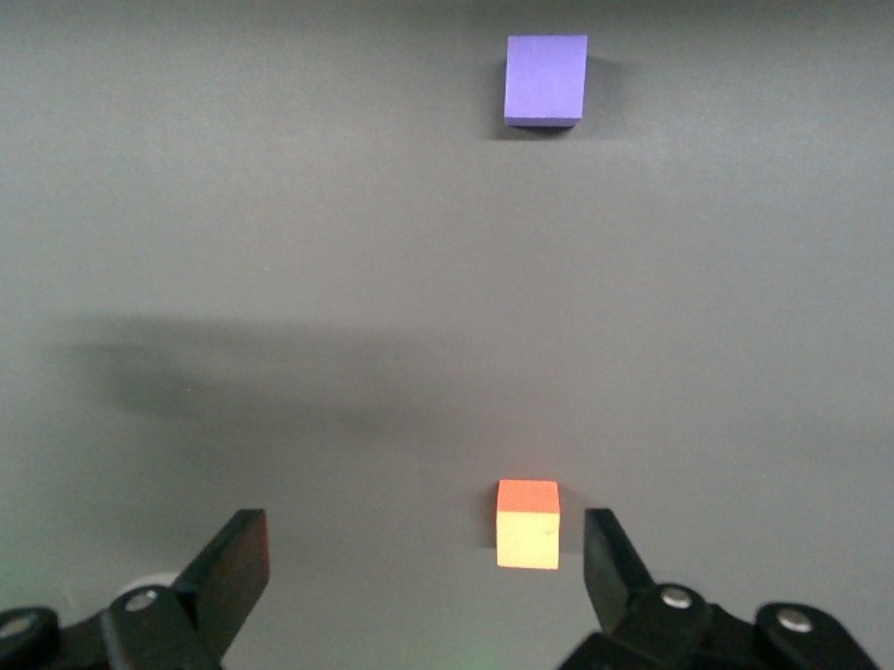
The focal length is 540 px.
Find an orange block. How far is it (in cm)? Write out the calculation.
Location: (525, 503)
Edges: (528, 480), (528, 567)
Apparent size = 567 − 480 = 87 px
Physical size ≈ 8.4 cm
Distance from the camera = focal length × physical size ÷ apparent size = 540 × 8.4 ÷ 87 = 52.1 cm
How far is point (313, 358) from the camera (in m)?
0.57
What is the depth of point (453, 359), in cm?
54.9
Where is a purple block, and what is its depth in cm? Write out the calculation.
Location: (545, 63)
Edges: (506, 78), (584, 82)
Apparent size = √((584 − 506)² + (82 − 78)²) = 78 px
Physical size ≈ 6.1 cm
Distance from the camera = focal length × physical size ÷ apparent size = 540 × 6.1 ÷ 78 = 42.2 cm
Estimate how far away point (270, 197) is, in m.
0.53
